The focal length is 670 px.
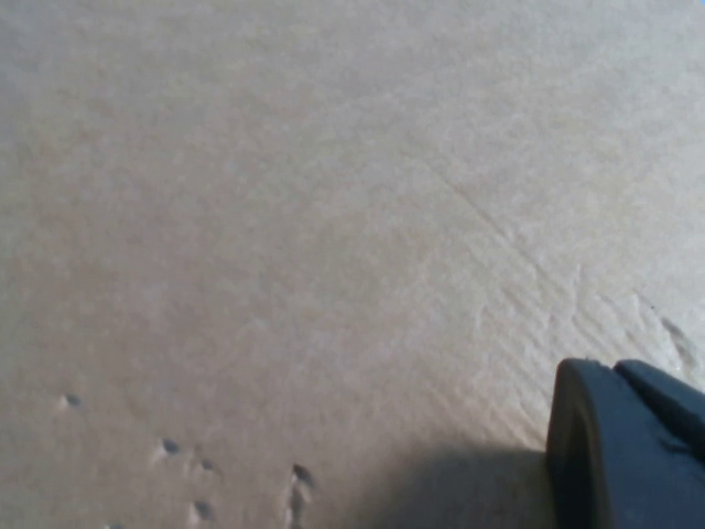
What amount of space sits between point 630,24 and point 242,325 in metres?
0.19

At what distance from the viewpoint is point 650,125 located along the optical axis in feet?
0.66

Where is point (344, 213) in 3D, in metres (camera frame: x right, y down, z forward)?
(0.000, -0.013, 0.149)

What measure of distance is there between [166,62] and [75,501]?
0.11m

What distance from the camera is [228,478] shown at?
10.7 centimetres

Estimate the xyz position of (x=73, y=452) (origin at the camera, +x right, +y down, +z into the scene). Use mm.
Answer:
(-42, 28, 104)

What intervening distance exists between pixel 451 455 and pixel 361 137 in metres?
0.08

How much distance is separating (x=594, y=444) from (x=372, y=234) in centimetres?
7.3

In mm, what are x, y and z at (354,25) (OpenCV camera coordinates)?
(3, -71, 194)

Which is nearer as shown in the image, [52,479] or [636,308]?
[52,479]

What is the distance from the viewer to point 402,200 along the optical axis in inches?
6.18

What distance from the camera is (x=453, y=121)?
179 millimetres

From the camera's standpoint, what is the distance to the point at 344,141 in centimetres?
16.3

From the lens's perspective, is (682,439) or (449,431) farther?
(449,431)

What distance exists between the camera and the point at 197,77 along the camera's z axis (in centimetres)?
16.2

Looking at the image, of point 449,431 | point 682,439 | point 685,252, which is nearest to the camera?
point 682,439

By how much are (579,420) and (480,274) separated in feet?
0.18

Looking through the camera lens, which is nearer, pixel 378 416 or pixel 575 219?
pixel 378 416

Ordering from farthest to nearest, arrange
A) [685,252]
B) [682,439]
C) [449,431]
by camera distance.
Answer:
[685,252] > [449,431] > [682,439]

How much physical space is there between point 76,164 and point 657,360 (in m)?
0.13

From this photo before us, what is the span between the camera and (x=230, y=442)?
0.11m

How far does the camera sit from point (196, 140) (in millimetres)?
150

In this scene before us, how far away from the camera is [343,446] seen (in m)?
0.12
